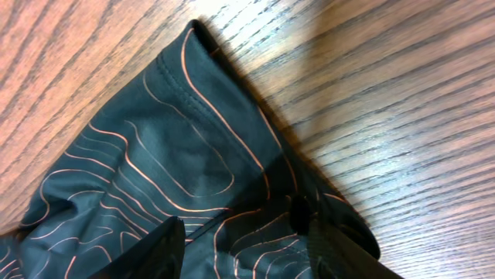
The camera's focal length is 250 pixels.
Fingertips to the cloth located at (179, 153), what's the distance? Roughly is fine.
0.05 m.
